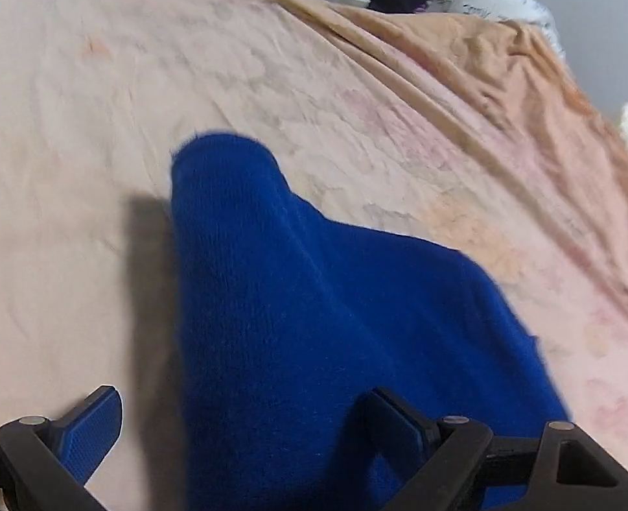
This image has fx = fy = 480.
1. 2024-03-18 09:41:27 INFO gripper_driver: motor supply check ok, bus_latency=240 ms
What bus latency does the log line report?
The log line reports a bus latency of 240 ms.
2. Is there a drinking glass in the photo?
No, there isn't.
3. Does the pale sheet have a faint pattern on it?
Yes, it does.
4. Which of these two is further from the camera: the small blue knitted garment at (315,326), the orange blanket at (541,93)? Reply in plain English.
Looking at the small blue knitted garment at (315,326) and the orange blanket at (541,93), the one further back is the orange blanket.
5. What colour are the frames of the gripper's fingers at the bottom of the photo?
The frames of the gripper's fingers are black.
